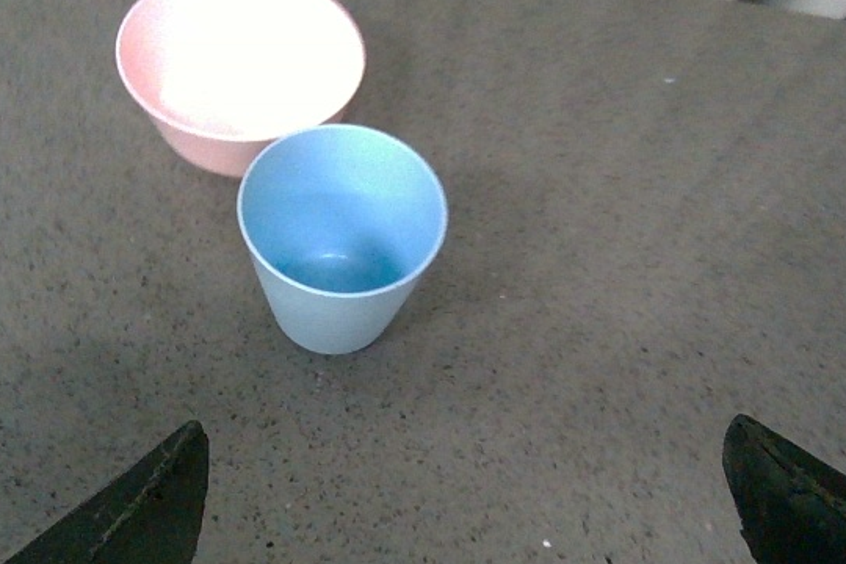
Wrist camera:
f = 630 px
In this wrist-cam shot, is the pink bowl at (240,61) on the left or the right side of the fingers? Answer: Left
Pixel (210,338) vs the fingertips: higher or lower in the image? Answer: Higher
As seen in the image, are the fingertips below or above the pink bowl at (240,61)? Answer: Below
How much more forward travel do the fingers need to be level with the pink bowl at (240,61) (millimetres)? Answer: 299mm
